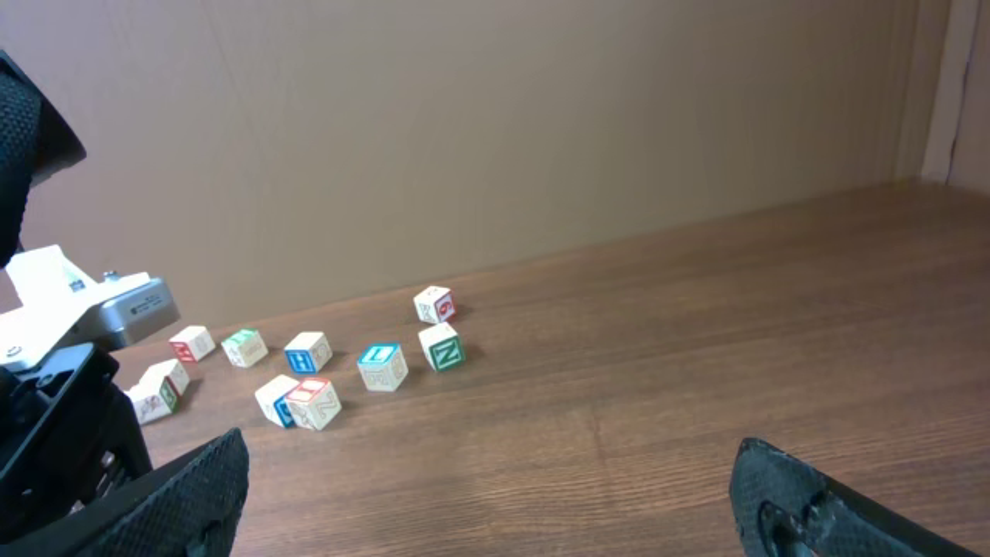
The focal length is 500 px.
How far do I need to slide sideways to line up with the airplane cube at pixel (382, 369)? Reply in plain English. Probably 3.8 in left.
For the pale wooden cube at pixel (314, 403), what's the left/right correction for the gripper? Reply in plain English. About 5.8 in left.
Is the airplane cube at pixel (382, 369) beyond where the jaws end up after a 17 in advance along their pointing direction? no
